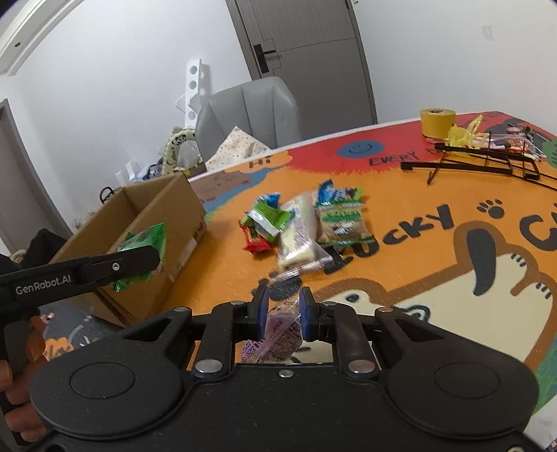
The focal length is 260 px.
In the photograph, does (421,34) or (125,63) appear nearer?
(421,34)

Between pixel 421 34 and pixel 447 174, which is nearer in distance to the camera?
pixel 447 174

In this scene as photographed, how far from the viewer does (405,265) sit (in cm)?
23.8

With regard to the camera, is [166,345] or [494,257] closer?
[166,345]

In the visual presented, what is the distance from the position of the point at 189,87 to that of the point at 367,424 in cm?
205.8

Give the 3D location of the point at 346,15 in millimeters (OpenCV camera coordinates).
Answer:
(454, -1601, 1408)

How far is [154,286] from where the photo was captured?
0.850 ft

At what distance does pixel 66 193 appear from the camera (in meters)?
2.032

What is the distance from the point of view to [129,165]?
1908 mm

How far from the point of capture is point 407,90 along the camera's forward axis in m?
1.208

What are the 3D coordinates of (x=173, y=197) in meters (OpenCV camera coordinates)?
(-0.146, -0.041, 0.314)

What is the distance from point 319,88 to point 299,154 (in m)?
1.554

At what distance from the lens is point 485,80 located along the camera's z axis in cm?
57.8

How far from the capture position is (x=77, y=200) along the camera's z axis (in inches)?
82.67

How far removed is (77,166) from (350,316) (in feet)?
9.266

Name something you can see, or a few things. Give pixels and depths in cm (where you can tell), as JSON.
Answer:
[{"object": "open brown cardboard box", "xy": [179, 217], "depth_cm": 32.0}, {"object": "cartoon-print orange table mat", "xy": [400, 257], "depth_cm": 24.8}, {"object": "small purple-and-clear wrapped snack", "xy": [280, 334]}]

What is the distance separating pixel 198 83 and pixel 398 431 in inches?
80.20

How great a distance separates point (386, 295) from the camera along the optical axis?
8.62 inches
